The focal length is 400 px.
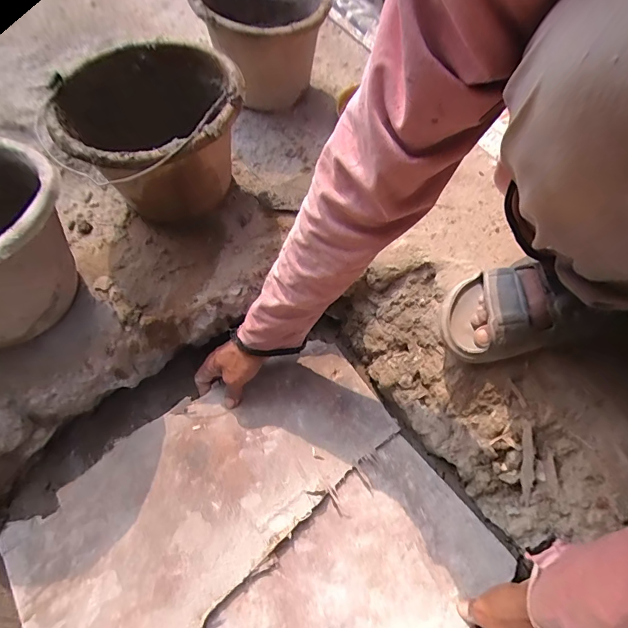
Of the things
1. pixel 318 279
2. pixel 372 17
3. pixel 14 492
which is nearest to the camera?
pixel 318 279

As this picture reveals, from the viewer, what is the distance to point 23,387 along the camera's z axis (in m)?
0.471

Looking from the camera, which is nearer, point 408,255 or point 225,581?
point 225,581

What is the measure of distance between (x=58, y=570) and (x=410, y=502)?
430mm

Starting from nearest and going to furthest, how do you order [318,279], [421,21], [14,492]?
[421,21] → [318,279] → [14,492]

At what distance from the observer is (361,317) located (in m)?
0.607

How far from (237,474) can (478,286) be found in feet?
1.286

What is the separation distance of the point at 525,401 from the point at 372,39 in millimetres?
797

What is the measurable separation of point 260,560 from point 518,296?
432 mm

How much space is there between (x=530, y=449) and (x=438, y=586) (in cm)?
19.3

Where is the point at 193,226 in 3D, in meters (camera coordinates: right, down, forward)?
(-0.174, -0.126, 0.583)

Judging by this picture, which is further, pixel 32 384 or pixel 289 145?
pixel 289 145

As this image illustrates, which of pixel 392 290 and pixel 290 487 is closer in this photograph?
pixel 290 487

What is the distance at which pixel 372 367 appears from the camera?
1.976 feet

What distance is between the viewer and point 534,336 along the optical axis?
18.29 inches

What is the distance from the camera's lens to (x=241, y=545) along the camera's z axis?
0.477 meters

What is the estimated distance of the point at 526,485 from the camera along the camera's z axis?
47.8 centimetres

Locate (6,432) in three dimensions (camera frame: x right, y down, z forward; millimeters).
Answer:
(-367, 141, 479)

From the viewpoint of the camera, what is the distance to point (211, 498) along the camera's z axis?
0.503 m

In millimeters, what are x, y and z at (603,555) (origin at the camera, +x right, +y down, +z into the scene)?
(237, 198, 329)

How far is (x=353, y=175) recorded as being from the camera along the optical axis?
0.351 meters

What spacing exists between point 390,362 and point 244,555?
308mm

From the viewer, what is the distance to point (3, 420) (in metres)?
0.475
